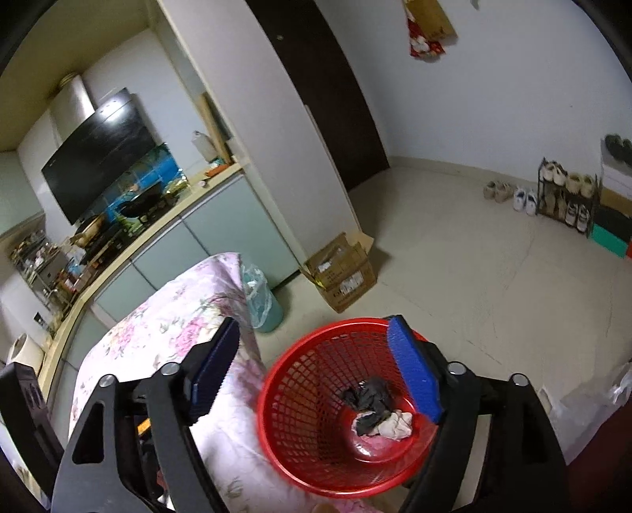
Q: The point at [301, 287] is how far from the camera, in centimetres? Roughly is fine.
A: roughly 142 centimetres
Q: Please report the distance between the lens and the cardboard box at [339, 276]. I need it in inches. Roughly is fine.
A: roughly 42 inches
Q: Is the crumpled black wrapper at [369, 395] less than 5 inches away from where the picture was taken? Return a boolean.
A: false
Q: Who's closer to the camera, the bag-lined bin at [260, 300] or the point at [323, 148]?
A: the point at [323, 148]
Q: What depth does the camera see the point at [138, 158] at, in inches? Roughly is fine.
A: roughly 45 inches
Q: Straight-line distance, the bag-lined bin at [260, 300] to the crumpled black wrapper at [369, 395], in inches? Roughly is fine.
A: roughly 36 inches
